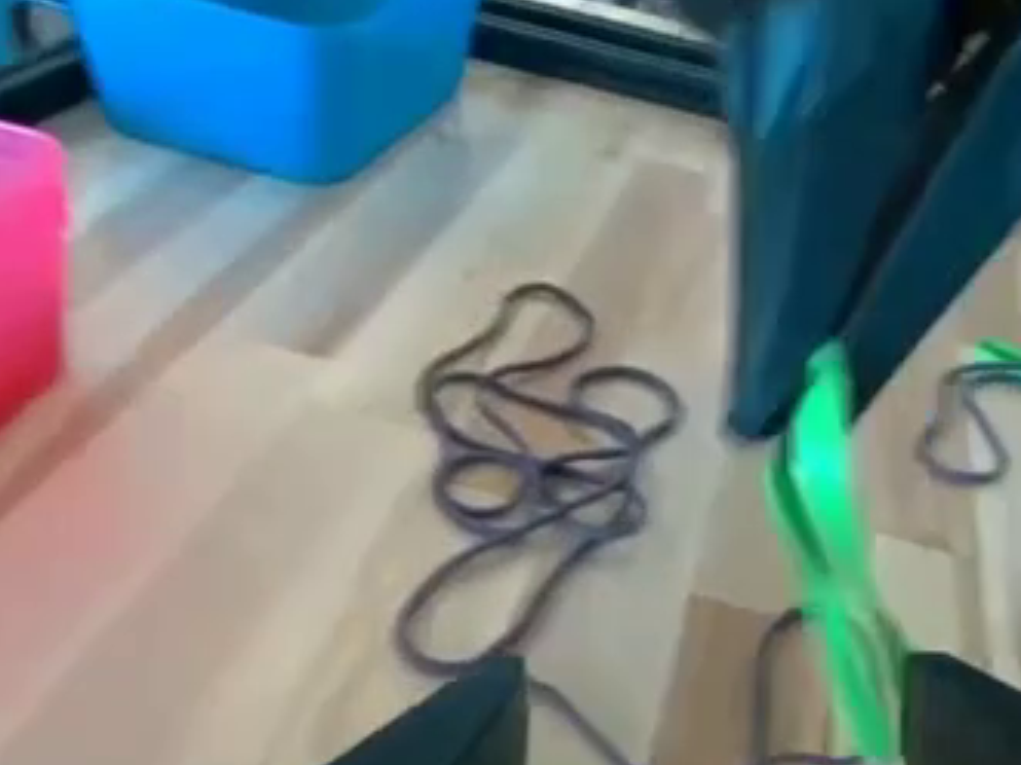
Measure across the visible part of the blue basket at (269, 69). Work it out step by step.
Physical size ≈ 17.5 cm
Opposite edges: (94, 74), (461, 74)
Size in the image = 461 − 94 = 367 px
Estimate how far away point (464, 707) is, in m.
0.089
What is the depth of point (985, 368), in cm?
40.7
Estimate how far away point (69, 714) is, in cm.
21.9
